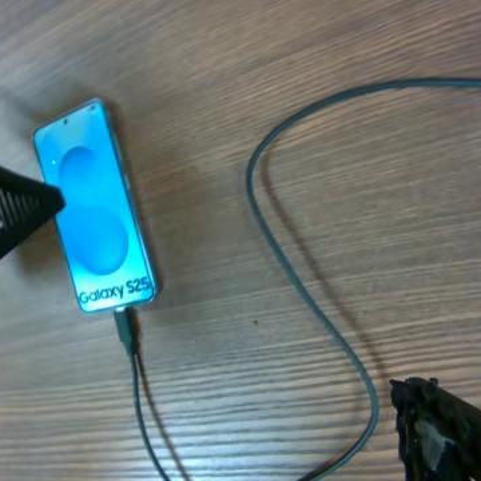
(1) Find the distance between the phone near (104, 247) and the camera.
A. 7 cm
B. 31 cm
C. 15 cm
Solution: B. 31 cm
(2) Estimate how far the phone sits to the left or right of the gripper tips.
A. right: 6 cm
B. left: 6 cm
Solution: B. left: 6 cm
